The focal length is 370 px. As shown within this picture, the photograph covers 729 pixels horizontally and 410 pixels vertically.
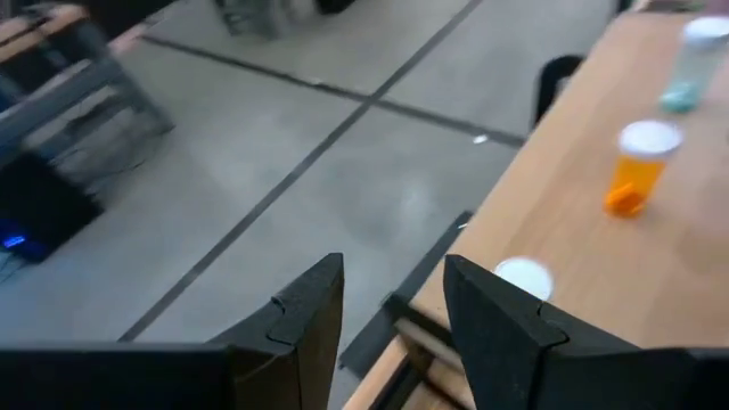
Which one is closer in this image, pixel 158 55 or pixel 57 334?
pixel 57 334

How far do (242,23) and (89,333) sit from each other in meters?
2.838

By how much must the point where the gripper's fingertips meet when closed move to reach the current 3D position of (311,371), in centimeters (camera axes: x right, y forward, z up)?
(-2.0, -4.5, -1.0)

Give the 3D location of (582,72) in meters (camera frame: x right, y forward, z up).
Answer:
(0.198, 0.336, 0.125)

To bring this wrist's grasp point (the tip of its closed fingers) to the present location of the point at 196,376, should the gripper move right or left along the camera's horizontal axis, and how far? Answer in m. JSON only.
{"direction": "left", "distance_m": 0.026}

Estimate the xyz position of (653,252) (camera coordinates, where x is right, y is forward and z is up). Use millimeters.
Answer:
(177, 225, -27)

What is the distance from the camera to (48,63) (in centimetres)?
218.4

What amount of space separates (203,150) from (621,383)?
2511mm

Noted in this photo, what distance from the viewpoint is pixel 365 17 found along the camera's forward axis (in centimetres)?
281.9

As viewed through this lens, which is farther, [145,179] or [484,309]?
[145,179]

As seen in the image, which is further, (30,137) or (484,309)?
(30,137)

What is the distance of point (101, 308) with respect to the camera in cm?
171.6

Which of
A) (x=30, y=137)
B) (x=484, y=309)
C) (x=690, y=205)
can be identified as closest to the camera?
(x=484, y=309)

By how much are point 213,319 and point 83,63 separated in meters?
1.969

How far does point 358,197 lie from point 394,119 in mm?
548

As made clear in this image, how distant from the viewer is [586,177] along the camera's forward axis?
0.880ft

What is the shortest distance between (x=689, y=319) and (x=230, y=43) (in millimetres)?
3635

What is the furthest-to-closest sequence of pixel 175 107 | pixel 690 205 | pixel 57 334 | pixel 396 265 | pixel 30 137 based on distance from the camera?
pixel 175 107
pixel 30 137
pixel 57 334
pixel 396 265
pixel 690 205

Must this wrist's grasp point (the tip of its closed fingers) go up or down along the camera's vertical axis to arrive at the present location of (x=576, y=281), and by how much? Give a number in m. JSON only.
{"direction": "down", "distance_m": 0.027}

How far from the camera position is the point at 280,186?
1895 mm

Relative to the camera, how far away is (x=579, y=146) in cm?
28.5

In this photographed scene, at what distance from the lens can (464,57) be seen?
7.092 feet

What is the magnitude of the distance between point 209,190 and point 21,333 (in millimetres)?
1089

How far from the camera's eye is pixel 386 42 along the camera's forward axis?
98.42 inches

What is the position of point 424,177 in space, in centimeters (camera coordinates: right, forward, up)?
(25.9, 167.2, 13.9)

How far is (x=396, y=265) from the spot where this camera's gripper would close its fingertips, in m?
1.340

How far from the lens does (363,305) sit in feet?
4.475
